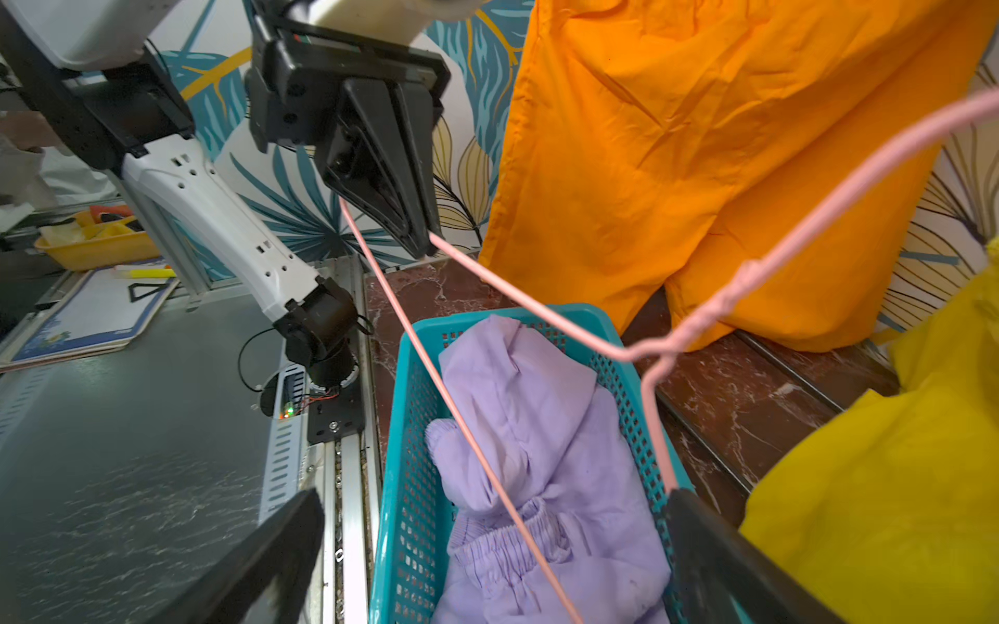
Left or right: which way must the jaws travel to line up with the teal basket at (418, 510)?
Left, that's it.
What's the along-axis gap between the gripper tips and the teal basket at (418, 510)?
Still 15.6 cm.
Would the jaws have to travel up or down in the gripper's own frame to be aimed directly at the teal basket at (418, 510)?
Go down.
